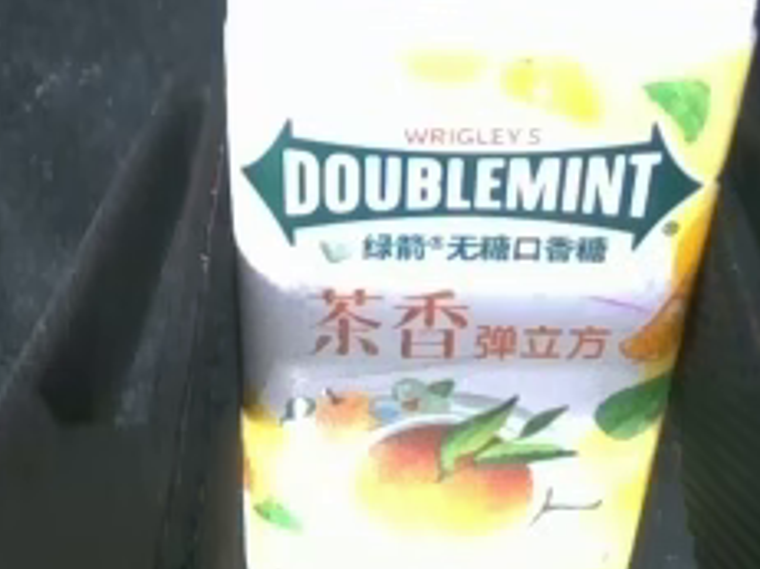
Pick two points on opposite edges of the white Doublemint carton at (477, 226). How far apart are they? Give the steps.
Real size ≈ 4.1 cm
Opposite edges: (236, 219), (706, 234)
Apparent size = sqrt((706 - 236)^2 + (234 - 219)^2) = 470 px
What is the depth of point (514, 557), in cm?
10.9
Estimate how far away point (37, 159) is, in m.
0.133
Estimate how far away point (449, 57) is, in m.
0.084
